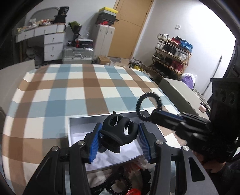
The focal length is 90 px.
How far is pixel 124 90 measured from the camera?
37.7 centimetres

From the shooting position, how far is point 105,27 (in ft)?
3.593

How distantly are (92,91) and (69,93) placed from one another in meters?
0.081

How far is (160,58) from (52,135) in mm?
1770

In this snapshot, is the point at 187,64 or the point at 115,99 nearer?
the point at 115,99

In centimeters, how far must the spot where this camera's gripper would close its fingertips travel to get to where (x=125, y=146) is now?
10.0

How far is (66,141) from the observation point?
0.167 meters

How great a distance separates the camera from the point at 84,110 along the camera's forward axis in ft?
0.801

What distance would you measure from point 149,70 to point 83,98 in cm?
170.2

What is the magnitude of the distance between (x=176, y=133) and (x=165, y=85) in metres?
0.484

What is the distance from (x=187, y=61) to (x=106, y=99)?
5.052 feet

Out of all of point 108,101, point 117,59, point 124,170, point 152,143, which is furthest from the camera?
point 117,59

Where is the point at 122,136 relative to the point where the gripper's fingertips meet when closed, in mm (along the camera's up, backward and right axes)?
(-4, 31, 3)

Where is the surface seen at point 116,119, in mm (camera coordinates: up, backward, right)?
(-23, -123, -5)

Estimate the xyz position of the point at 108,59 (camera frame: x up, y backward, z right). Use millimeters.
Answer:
(706, -1398, -193)

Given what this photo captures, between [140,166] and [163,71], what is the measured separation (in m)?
1.641

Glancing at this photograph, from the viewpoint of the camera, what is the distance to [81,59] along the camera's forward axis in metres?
1.162

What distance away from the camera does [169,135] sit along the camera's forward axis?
26.5cm

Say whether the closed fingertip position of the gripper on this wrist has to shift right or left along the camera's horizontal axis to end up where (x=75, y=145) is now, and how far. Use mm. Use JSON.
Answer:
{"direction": "left", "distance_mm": 38}

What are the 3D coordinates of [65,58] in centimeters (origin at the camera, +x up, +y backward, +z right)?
(62.9, -103.6, -77.4)

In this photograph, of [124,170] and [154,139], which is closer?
[154,139]

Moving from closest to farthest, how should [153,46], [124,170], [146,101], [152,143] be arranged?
[152,143], [124,170], [146,101], [153,46]

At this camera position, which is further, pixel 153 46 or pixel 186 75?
pixel 153 46

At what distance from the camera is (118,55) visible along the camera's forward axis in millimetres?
2169

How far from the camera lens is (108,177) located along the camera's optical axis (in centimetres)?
13.5

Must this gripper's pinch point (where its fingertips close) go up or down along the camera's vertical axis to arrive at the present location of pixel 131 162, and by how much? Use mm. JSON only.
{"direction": "down", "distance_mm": 90}

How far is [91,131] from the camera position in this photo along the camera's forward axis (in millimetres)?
200
